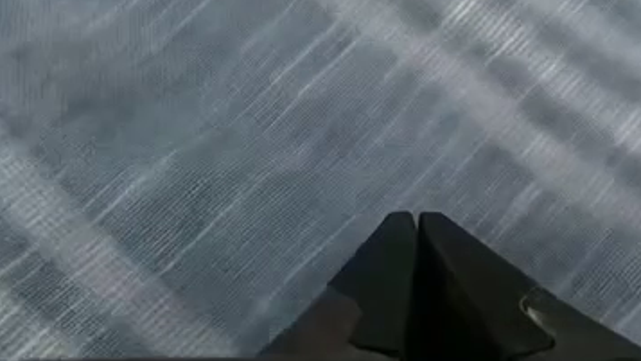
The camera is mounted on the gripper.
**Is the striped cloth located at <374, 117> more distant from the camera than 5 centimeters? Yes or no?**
yes

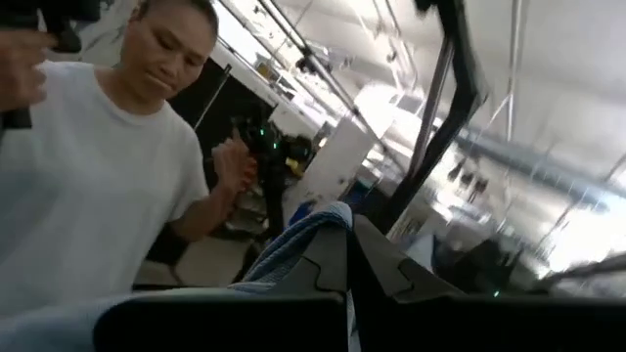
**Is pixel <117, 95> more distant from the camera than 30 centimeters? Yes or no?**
yes

